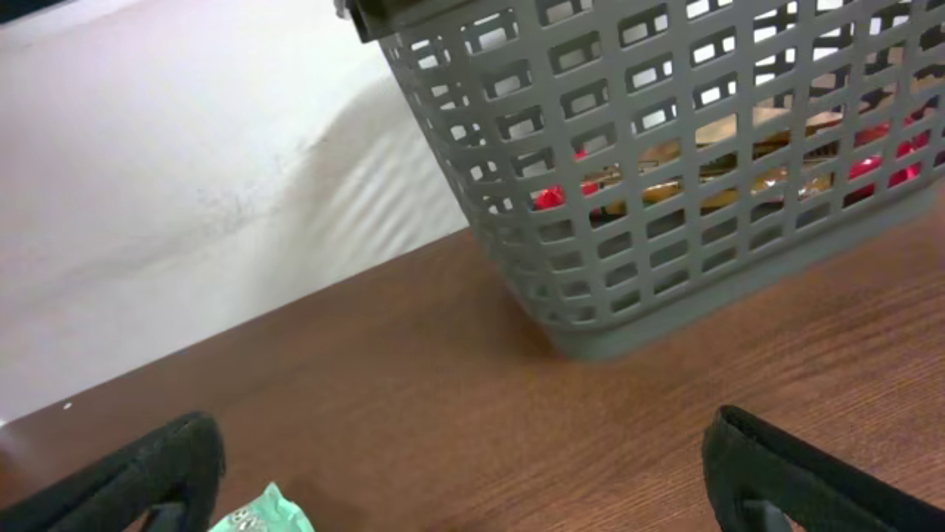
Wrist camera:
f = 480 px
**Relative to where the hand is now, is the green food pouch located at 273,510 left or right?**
Left!

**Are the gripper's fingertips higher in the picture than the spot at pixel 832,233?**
No.

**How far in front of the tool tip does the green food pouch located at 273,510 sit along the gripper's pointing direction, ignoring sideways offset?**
Estimated 13.8cm.

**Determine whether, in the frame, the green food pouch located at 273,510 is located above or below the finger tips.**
In the frame, the green food pouch located at 273,510 is below the finger tips.

